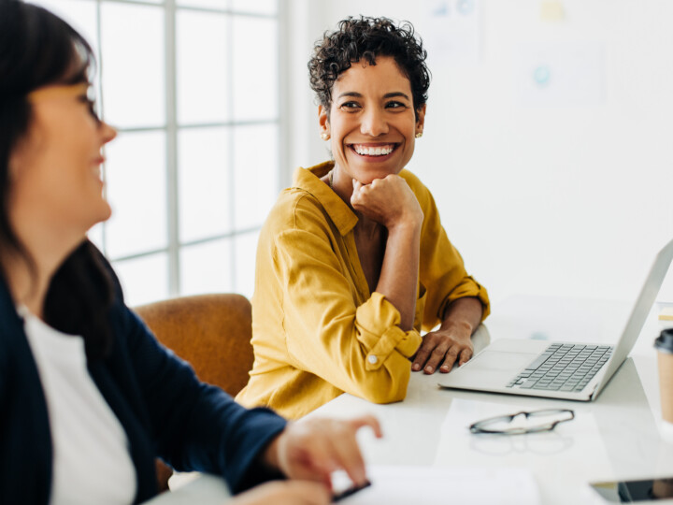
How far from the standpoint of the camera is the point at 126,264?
2549 millimetres

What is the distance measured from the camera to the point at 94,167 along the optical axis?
0.90 meters

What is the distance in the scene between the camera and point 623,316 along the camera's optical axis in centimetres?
190

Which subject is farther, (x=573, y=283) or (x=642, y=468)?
(x=573, y=283)

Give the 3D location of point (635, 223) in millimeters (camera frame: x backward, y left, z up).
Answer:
(-3057, -1160, 111)

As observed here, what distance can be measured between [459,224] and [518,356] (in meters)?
1.90

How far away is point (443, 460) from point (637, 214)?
2305 millimetres

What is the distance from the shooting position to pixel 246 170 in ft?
10.4

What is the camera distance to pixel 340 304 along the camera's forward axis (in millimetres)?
1394

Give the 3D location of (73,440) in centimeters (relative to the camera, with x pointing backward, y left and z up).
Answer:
(-89, 30, -21)

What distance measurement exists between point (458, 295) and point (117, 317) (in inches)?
38.7

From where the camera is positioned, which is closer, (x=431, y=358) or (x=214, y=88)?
(x=431, y=358)

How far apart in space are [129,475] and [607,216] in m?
2.55

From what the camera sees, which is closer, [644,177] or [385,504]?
[385,504]

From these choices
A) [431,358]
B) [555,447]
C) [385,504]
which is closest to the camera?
[385,504]

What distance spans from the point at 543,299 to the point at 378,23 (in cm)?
85

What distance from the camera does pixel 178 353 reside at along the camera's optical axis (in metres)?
1.71

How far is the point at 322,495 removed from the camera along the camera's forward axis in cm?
81

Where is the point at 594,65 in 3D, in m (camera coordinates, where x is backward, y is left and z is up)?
(-3.04, -1.00, 0.72)

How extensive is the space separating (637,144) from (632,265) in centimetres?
47

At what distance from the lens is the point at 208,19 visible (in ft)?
9.36

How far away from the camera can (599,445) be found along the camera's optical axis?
1.07 meters

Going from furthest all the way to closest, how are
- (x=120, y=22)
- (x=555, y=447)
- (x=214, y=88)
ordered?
(x=214, y=88), (x=120, y=22), (x=555, y=447)
